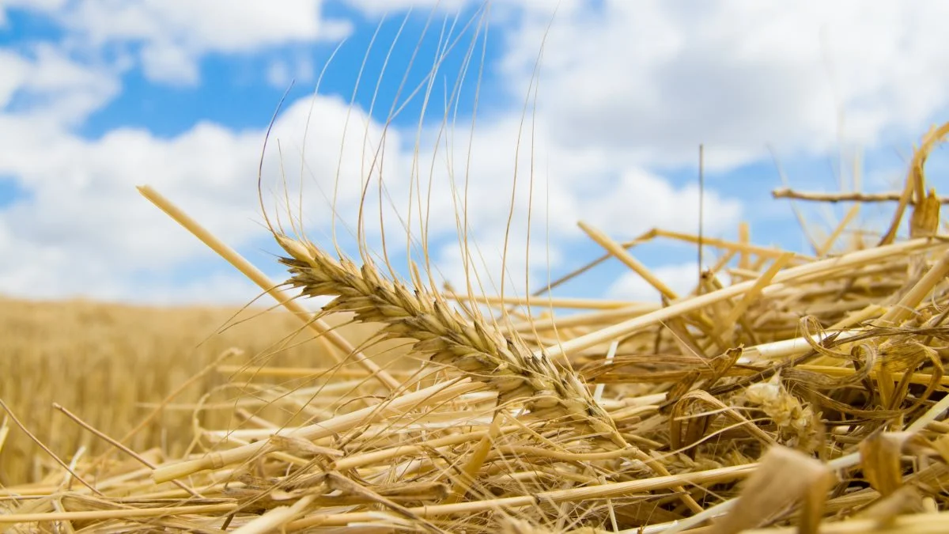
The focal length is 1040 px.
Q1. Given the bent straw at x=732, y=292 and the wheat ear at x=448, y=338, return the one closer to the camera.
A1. wheat ear

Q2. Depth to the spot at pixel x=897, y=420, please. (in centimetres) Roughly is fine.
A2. 24

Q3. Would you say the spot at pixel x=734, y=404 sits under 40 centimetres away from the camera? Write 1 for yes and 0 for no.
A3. 1

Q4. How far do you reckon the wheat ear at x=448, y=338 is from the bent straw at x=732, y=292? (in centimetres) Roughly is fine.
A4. 11

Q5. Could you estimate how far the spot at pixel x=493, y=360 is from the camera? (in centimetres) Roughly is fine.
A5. 22

